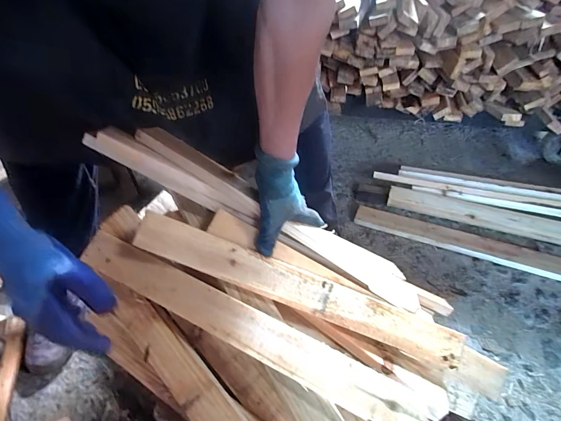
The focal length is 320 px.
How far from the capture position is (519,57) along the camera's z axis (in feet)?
2.177

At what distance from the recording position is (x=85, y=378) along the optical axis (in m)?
0.539

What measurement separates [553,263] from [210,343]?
72.3 cm

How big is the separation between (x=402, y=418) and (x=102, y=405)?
1.484ft

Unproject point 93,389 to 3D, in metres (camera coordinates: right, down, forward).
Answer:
(-0.309, 0.295, 0.527)

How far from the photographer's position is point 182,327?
465 millimetres

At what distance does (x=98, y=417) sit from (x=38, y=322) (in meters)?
0.276

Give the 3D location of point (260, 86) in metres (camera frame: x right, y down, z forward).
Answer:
(-0.023, -0.140, 0.362)

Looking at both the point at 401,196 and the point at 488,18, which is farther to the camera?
the point at 401,196

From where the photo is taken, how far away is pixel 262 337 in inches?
15.82

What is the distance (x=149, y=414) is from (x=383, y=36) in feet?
2.755

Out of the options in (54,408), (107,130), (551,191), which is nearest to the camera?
(107,130)

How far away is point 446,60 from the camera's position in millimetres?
700

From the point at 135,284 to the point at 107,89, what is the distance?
275 mm

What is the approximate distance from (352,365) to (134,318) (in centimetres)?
30.7

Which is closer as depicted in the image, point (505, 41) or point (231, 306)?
point (231, 306)

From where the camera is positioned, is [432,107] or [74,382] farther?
[432,107]

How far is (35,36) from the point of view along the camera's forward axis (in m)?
0.386

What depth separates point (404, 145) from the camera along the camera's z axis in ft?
3.352

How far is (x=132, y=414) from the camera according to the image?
1.626 feet

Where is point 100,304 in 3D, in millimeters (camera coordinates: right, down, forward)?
(-202, 105, 359)

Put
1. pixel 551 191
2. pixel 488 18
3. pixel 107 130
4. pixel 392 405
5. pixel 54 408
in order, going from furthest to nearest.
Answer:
pixel 551 191
pixel 488 18
pixel 54 408
pixel 107 130
pixel 392 405

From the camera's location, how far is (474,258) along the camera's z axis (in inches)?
27.73
